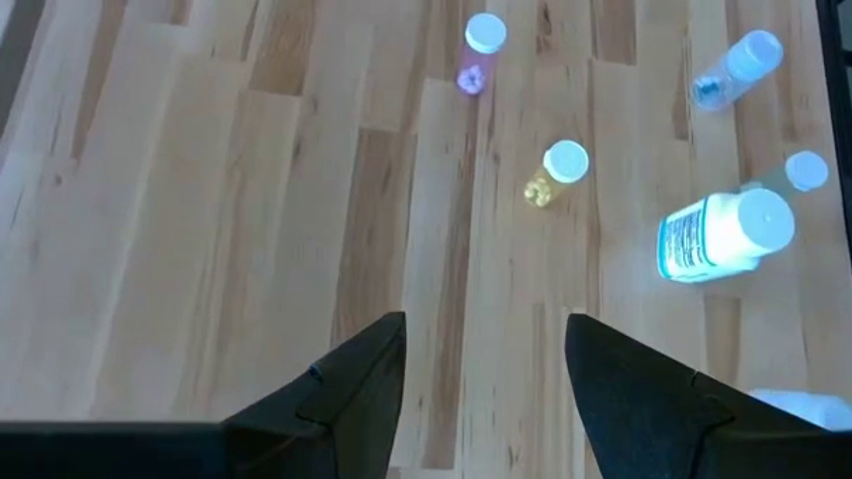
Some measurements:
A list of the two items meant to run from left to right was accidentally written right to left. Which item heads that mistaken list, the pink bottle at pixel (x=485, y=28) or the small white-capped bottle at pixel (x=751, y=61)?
The small white-capped bottle.
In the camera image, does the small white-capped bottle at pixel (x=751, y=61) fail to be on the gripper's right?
No.
